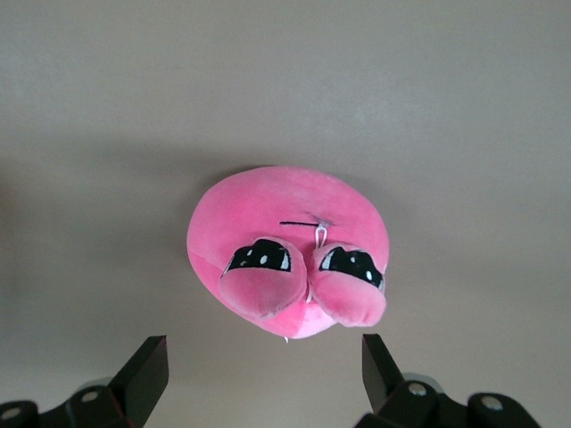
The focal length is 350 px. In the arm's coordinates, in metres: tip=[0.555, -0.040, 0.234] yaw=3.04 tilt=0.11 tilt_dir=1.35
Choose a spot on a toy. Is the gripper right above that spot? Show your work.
Toy: pixel (288, 244)
Spot straight below the gripper: (269, 297)
Gap right in the picture ≈ 0.012 m
Gap up in the picture ≈ 0.021 m
Picture right, in the arm's axes = (cos(yaw), sin(yaw)) = (cos(3.04), sin(3.04)) = (-0.995, 0.101)
Picture up, in the arm's axes = (-sin(yaw), cos(yaw)) = (-0.101, -0.995)
Move = gap right · picture right + gap up · picture up = 0.012 · (-0.995, 0.101) + 0.021 · (-0.101, -0.995) = (-0.014, -0.020) m
New position = tip + move = (0.555, -0.040) + (-0.014, -0.020) = (0.541, -0.060) m
Length of the move = √((-0.014)² + (-0.020)²) = 0.024 m
Lined up (within 0.02 m)? 0.024 ≥ 0.02, so no
